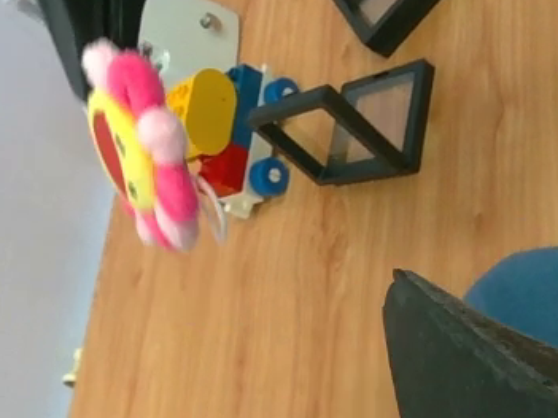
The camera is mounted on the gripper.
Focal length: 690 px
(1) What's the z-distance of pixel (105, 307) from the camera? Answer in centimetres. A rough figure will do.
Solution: Looks like 66 cm.
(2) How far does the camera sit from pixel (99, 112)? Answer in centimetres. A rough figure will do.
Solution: Roughly 20 cm.
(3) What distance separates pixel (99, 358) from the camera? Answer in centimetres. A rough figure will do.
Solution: Looks like 63 cm.
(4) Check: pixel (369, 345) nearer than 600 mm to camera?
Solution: yep
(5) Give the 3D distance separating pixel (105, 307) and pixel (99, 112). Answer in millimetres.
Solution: I'd say 488 mm.
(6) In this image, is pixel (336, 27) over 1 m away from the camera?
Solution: nope
